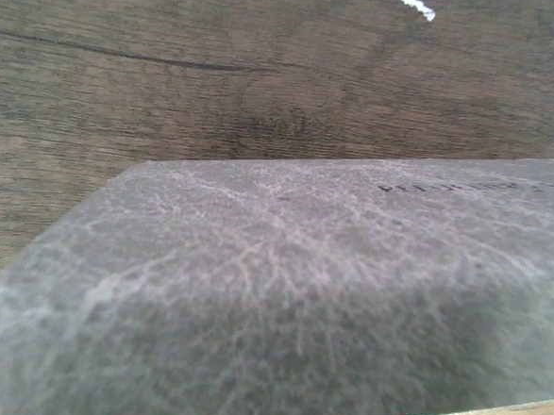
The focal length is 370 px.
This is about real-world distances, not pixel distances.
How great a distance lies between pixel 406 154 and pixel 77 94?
10.2 centimetres

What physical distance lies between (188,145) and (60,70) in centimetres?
4.0

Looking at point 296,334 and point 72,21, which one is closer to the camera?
point 296,334

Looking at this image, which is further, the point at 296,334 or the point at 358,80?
the point at 358,80

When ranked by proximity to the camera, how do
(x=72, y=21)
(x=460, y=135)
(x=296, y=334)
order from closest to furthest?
(x=296, y=334)
(x=72, y=21)
(x=460, y=135)

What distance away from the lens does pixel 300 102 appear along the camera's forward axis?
114 millimetres

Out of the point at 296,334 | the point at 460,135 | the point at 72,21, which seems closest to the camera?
the point at 296,334

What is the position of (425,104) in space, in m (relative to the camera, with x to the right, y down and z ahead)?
(0.049, -0.034, 0.119)

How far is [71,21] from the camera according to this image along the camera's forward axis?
102 mm

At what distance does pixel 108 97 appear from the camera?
4.19 inches

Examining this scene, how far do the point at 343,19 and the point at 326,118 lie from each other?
3.0 centimetres

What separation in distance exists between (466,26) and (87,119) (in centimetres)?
12.2

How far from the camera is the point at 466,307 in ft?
0.121

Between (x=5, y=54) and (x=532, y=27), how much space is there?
0.534ft

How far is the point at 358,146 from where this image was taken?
0.389 feet

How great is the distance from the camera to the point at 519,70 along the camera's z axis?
0.122 meters

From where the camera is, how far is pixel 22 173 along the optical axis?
0.106 meters

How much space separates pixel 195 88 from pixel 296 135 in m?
0.033

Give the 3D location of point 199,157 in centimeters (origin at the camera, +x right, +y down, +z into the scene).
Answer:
(-2.3, -1.5, 11.2)

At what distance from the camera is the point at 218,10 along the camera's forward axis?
10.7 cm

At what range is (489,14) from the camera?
0.387 feet

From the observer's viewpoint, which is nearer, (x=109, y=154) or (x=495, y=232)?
(x=495, y=232)

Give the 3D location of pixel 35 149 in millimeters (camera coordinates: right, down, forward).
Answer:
(-68, -16, 106)
